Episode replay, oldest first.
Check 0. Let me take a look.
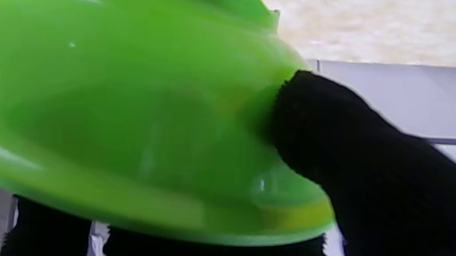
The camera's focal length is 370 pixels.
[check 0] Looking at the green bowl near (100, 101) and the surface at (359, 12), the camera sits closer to the green bowl near (100, 101).
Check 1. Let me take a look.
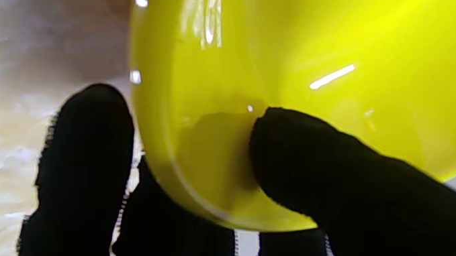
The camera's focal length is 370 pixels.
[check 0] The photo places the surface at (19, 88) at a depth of 3in.
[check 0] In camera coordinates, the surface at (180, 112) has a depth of 3in.
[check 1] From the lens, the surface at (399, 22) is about 5in away.
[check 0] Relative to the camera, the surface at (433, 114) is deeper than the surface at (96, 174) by 16in.
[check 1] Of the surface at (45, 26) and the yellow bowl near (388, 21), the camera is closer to the surface at (45, 26).
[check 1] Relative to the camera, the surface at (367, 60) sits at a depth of 6in.
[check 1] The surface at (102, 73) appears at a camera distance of 5in.
